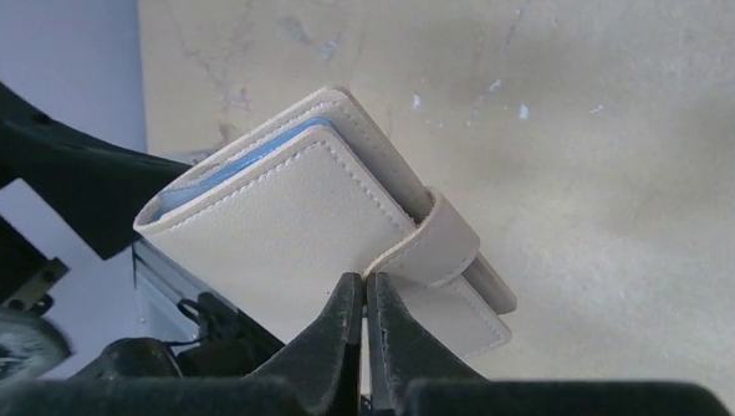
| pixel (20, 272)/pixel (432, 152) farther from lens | Pixel (432, 152) |
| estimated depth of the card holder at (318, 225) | 15 centimeters |
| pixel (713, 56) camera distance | 20 centimeters |
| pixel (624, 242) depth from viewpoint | 24 centimeters |
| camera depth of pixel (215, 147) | 51 centimeters |
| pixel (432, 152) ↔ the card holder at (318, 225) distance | 18 centimeters |
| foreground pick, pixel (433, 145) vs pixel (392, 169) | Pixel (392, 169) |
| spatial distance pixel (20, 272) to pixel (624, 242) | 26 centimeters |
